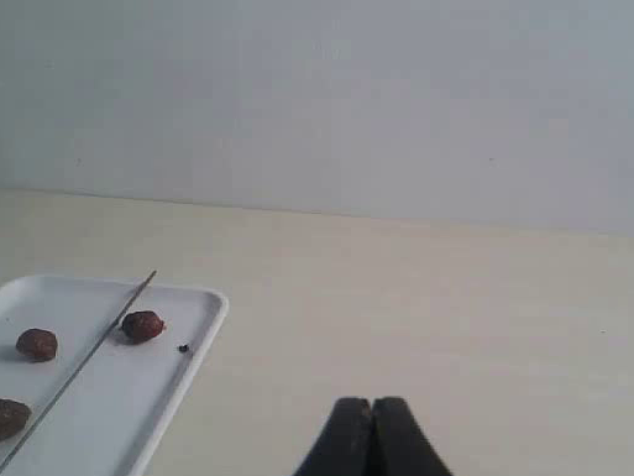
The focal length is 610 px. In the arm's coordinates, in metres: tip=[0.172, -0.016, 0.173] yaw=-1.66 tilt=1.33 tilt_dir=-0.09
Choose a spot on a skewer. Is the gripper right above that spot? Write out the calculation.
Skewer: pixel (72, 378)
Spot straight below the gripper: below the image
Gap right in the image ~ -0.201 m
Gap up in the image ~ 0.235 m
Image right, in the arm's axes = (cos(yaw), sin(yaw)) = (cos(-1.66), sin(-1.66)) = (-0.089, -0.996)
Image up, in the arm's axes = (-sin(yaw), cos(yaw)) = (0.996, -0.089)
Move = gap right * image right + gap up * image up = -0.201 * (-0.089, -0.996) + 0.235 * (0.996, -0.089) = (0.252, 0.179) m
Goal = tip + move = (0.172, -0.016) + (0.252, 0.179) = (0.424, 0.163) m
Distance to move = sqrt(0.252**2 + 0.179**2) = 0.309 m
Lined up (within 0.02 m)? 0.309 >= 0.02, so no
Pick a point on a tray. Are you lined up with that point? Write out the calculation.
Tray: pixel (122, 420)
Spot straight below the gripper: below the image
Gap right in the image ~ -0.152 m
Gap up in the image ~ 0.196 m
Image right, in the arm's axes = (cos(yaw), sin(yaw)) = (cos(-1.66), sin(-1.66)) = (-0.089, -0.996)
Image up, in the arm's axes = (-sin(yaw), cos(yaw)) = (0.996, -0.089)
Move = gap right * image right + gap up * image up = -0.152 * (-0.089, -0.996) + 0.196 * (0.996, -0.089) = (0.209, 0.134) m
Goal = tip + move = (0.172, -0.016) + (0.209, 0.134) = (0.381, 0.118) m
Distance to move = sqrt(0.209**2 + 0.134**2) = 0.248 m
Lined up (within 0.02 m)? 0.248 >= 0.02, so no
